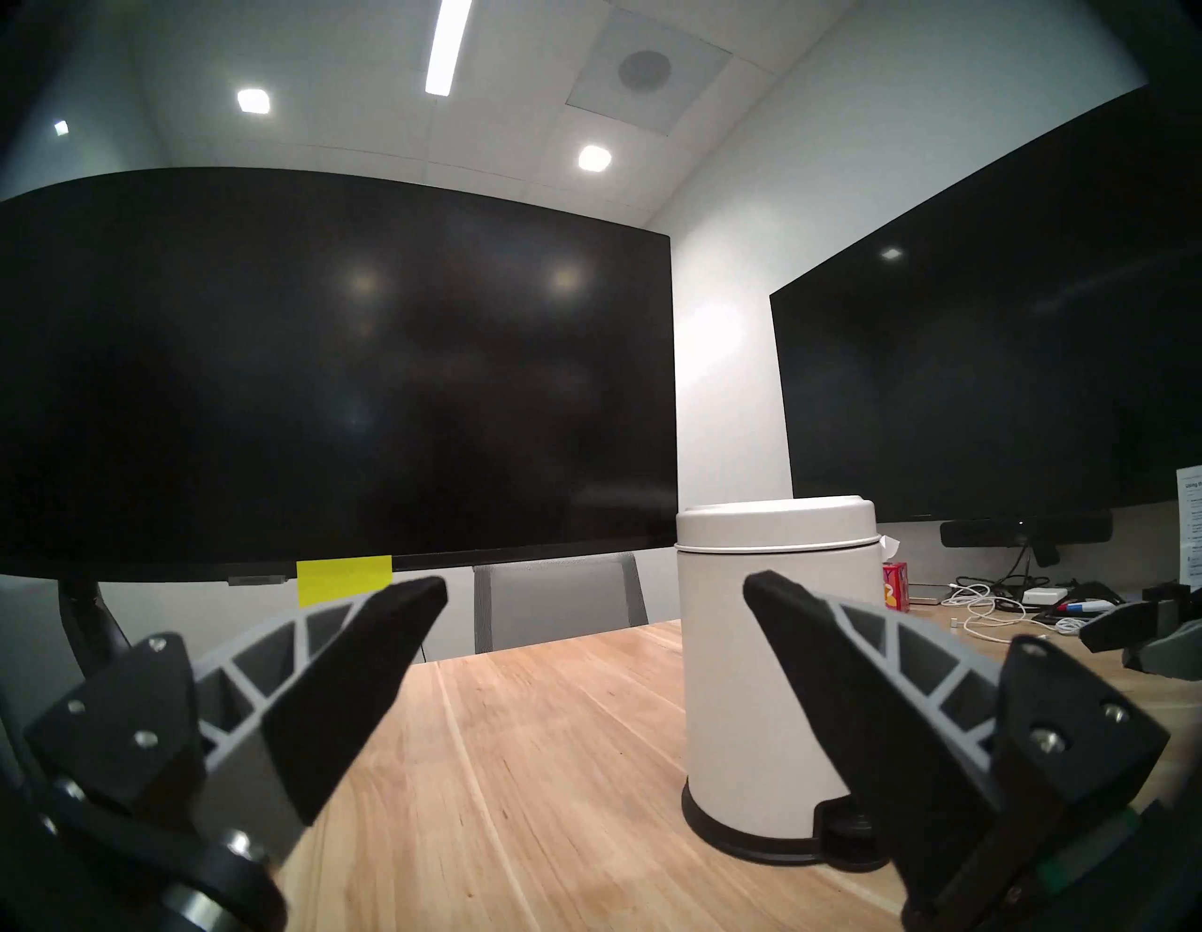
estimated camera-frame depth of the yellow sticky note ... 359 mm.
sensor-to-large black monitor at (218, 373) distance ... 327 mm.
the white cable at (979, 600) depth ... 1000 mm.
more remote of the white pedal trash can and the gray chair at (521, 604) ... The gray chair.
